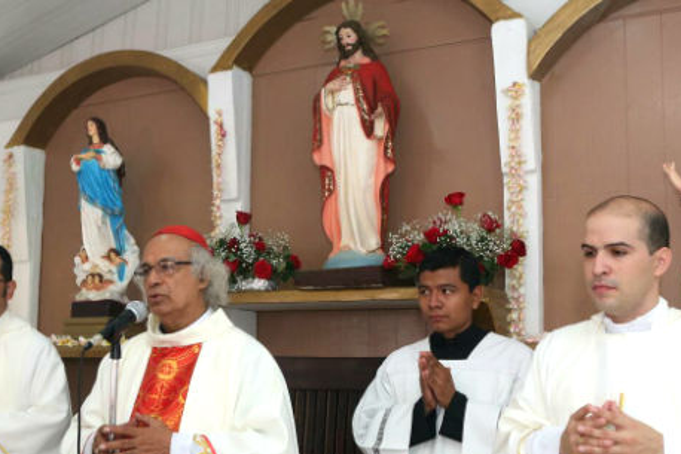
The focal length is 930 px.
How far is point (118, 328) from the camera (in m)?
3.039
